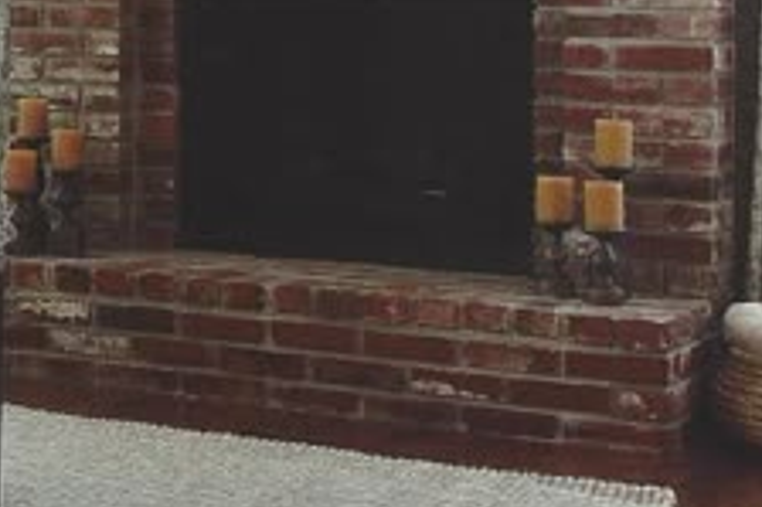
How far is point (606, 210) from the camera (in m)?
4.223
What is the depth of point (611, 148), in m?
4.281
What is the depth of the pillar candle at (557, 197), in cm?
429.7
